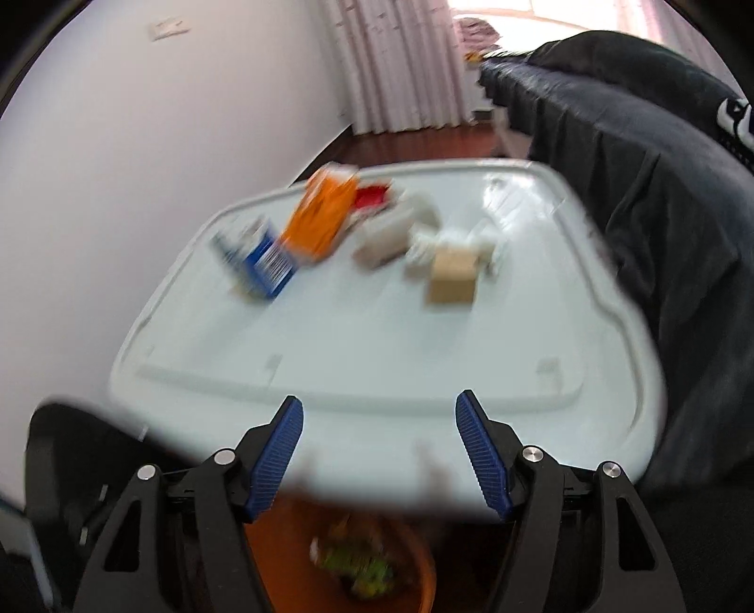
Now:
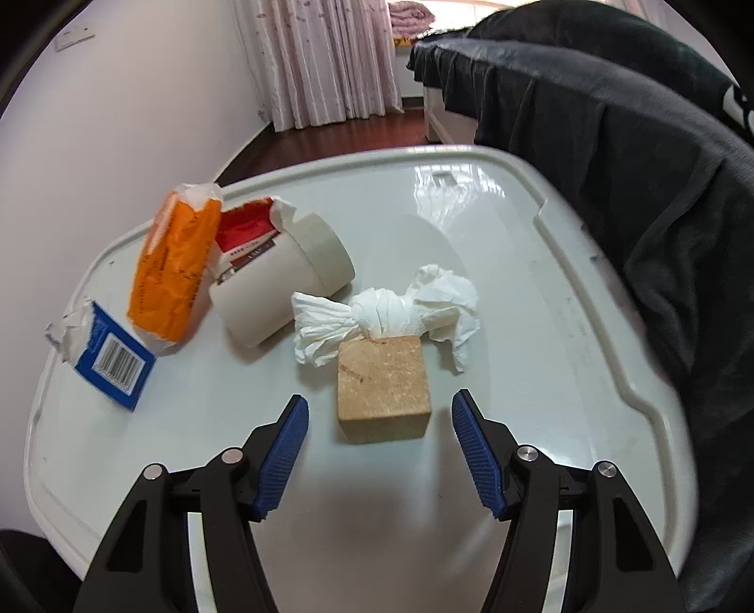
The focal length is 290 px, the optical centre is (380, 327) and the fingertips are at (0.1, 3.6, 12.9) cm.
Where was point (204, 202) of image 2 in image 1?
[346, 180]
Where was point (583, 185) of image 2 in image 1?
[589, 187]
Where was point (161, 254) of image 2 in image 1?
[314, 206]
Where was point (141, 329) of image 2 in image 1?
[295, 246]
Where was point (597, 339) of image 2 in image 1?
[583, 277]
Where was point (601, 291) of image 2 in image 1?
[591, 252]
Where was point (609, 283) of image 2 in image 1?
[597, 247]
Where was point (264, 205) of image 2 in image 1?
[382, 187]
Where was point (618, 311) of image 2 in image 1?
[600, 263]
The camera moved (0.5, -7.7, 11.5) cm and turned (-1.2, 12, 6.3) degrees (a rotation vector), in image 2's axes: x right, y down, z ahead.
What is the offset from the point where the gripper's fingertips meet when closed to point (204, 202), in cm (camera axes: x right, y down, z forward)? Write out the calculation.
In image 1: (346, 180)
Lens distortion: too large to triangulate
Estimated depth ~ 15.9 cm
Right of the camera ~ -12.0 cm
Down from the camera ~ -8.6 cm
From the fingertips = (right, down, depth) - fingertips = (-12.0, -8.6, 15.9) - (0.1, 3.6, 12.9) = (-12.1, -12.2, 3.0) cm
Between the fingers? no
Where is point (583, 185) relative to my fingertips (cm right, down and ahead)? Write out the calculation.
In image 1: (589, 187)
Lens distortion: too large to triangulate
Estimated depth ~ 17.6 cm
Right of the camera ~ 17.0 cm
Down from the camera ~ -11.8 cm
From the fingertips = (right, down, depth) - fingertips = (17.0, -11.8, 17.6) - (0.1, 3.6, 12.9) = (16.9, -15.4, 4.7) cm
Between the fingers? no
